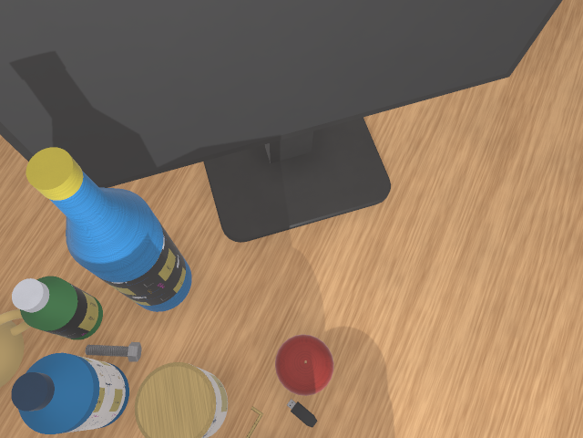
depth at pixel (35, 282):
44.6 cm
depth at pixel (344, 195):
61.2 cm
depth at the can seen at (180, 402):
42.9 cm
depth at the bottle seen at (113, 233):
36.8 cm
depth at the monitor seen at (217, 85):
43.2 cm
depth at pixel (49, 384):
38.9 cm
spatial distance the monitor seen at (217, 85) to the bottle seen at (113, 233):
16.2 cm
